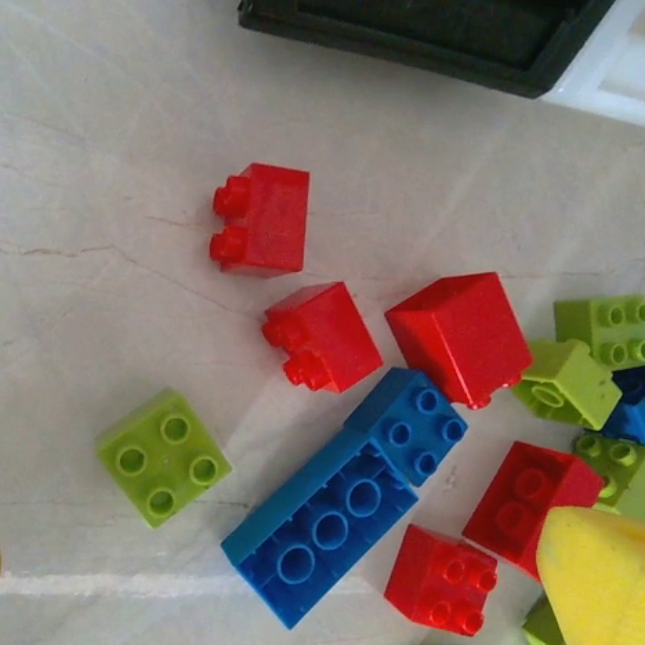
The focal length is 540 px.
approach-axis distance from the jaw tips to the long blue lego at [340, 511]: 7 cm.
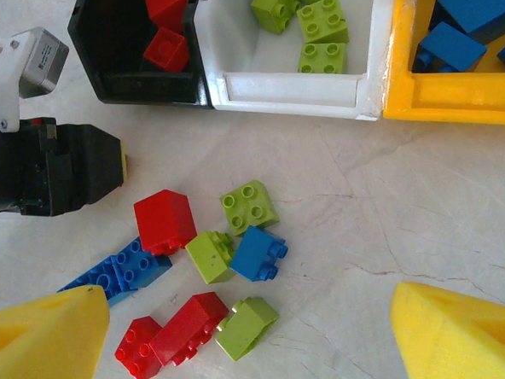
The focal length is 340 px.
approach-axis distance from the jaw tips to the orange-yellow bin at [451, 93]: 12 cm.
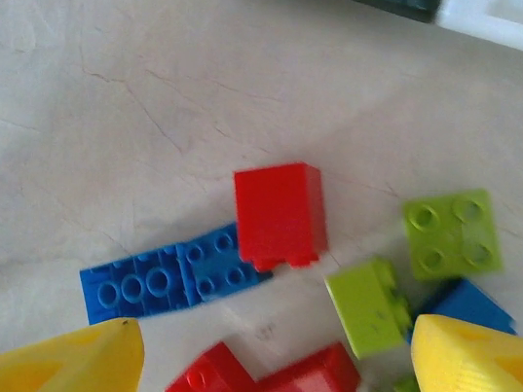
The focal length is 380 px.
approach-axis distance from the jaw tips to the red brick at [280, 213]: 7 cm.
